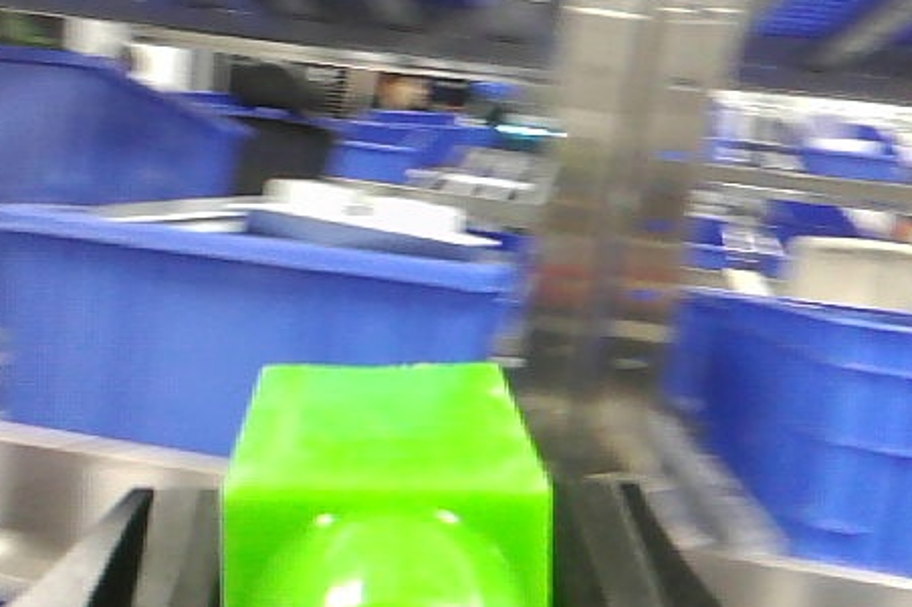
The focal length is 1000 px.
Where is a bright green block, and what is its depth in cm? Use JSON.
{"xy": [390, 456], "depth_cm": 9.8}
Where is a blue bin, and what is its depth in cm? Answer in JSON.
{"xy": [251, 335], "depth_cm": 65.1}
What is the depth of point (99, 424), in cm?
67.6
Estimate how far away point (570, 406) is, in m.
0.75
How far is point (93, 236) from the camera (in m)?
0.68
